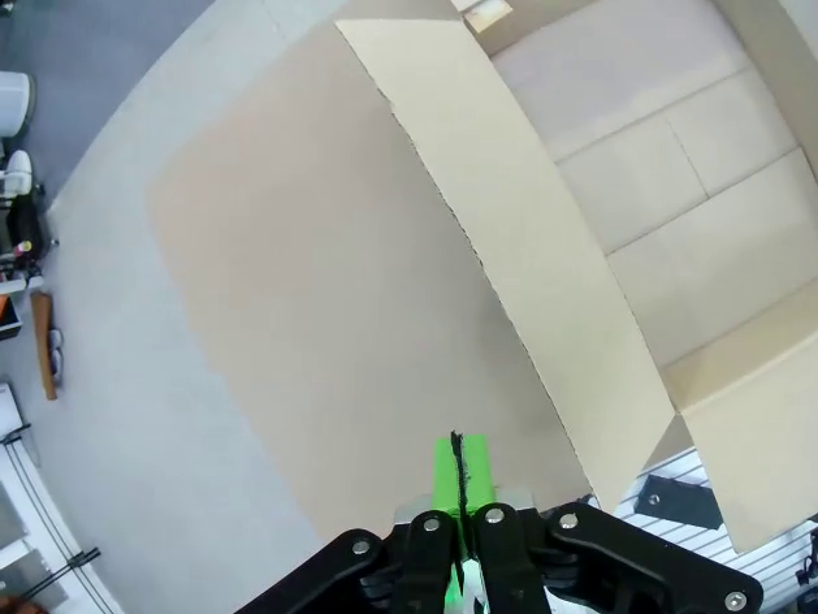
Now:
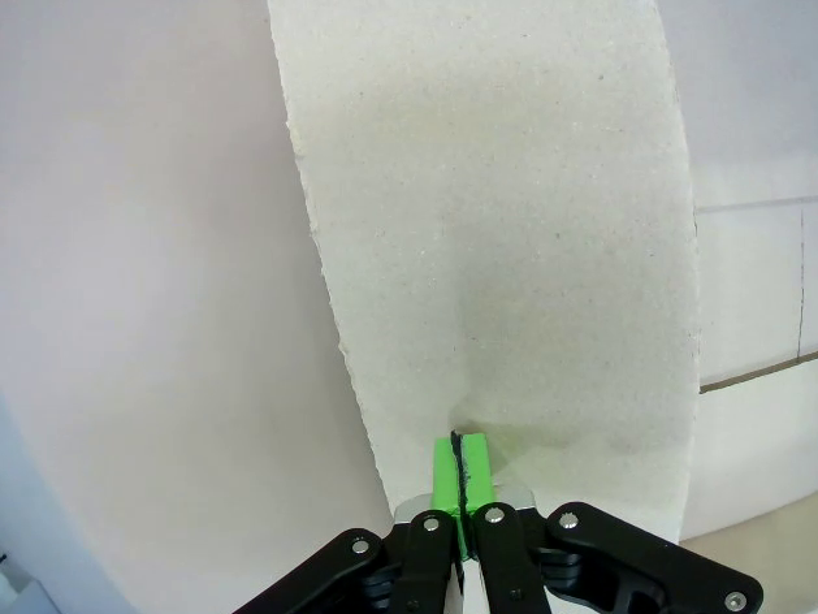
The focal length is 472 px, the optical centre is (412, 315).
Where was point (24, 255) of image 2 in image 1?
[250, 291]
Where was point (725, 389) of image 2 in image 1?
[666, 229]
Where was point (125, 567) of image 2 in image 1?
[332, 516]
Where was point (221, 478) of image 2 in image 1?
[401, 388]
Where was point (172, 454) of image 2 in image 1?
[367, 384]
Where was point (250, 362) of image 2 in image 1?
[407, 300]
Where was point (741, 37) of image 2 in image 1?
[588, 47]
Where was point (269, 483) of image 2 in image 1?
[431, 378]
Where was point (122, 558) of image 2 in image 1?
[330, 507]
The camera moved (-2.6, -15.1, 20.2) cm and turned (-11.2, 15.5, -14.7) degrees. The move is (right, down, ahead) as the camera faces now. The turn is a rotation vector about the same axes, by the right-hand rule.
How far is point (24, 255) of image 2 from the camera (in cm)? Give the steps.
Same point in image 1: (250, 291)
Lens distortion: too large to triangulate
Depth by eye ≈ 25.4 cm
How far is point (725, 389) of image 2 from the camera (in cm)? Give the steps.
Same point in image 1: (666, 229)
Lens distortion: too large to triangulate
Depth by eye ≈ 22.0 cm
